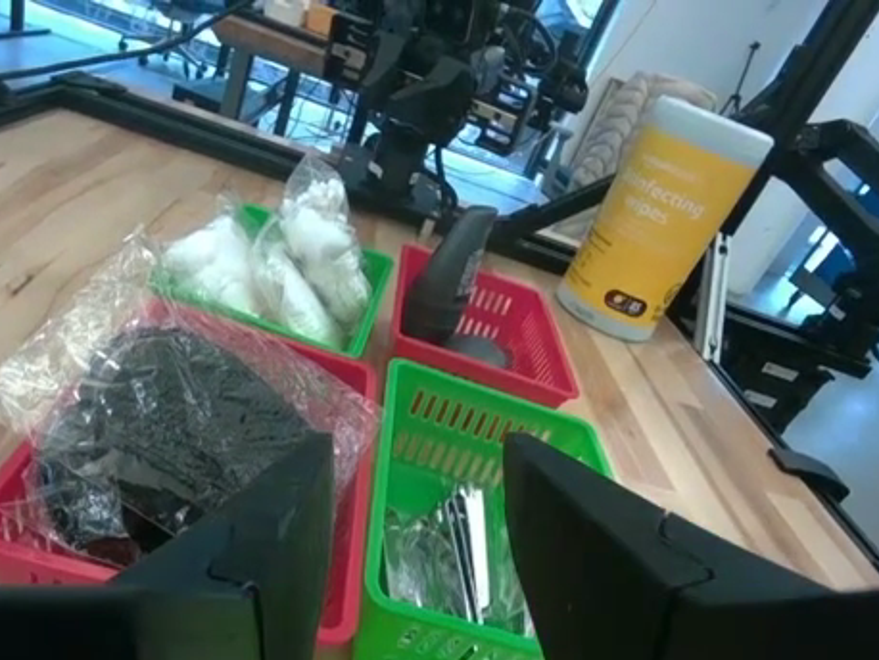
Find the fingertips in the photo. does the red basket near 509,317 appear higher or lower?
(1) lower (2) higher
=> 2
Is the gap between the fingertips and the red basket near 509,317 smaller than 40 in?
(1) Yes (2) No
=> 1
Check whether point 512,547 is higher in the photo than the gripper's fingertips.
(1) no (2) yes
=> 1
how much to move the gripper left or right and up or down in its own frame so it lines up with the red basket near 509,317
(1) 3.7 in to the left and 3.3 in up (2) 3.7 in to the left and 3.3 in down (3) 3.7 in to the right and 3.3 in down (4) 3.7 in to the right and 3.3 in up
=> 3
